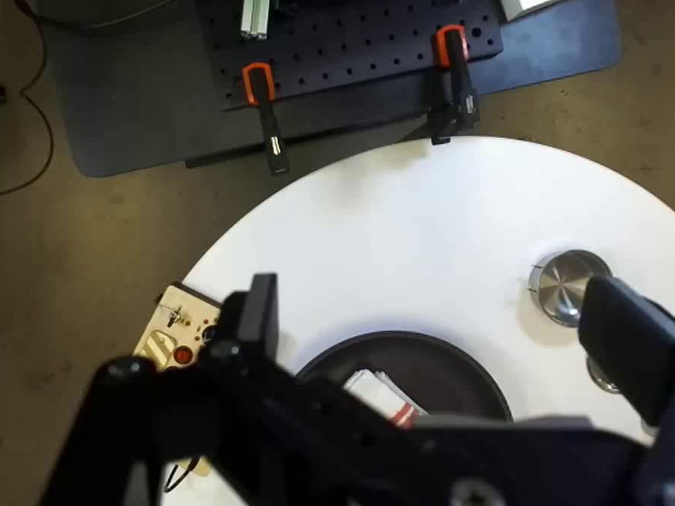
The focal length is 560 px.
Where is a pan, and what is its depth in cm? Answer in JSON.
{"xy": [452, 374], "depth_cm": 72.2}
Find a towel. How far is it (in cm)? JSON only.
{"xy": [380, 392], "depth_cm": 69.8}
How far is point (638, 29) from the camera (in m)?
1.61
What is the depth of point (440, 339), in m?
0.69
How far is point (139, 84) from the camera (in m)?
0.64
